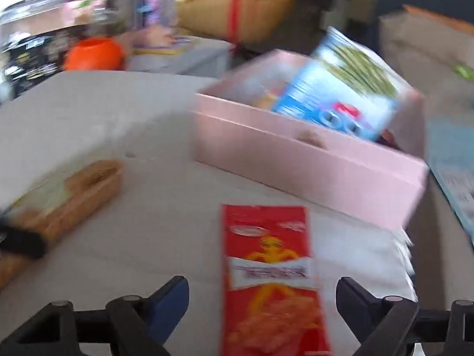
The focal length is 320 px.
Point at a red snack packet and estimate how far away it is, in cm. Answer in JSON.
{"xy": [272, 311], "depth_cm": 17.9}
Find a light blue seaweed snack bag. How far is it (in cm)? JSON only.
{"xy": [347, 90], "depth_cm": 26.3}
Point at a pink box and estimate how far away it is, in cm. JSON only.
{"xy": [366, 180], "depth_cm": 23.0}
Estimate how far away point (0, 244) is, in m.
0.139
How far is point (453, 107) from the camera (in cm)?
78.9
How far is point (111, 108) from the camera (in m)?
0.366
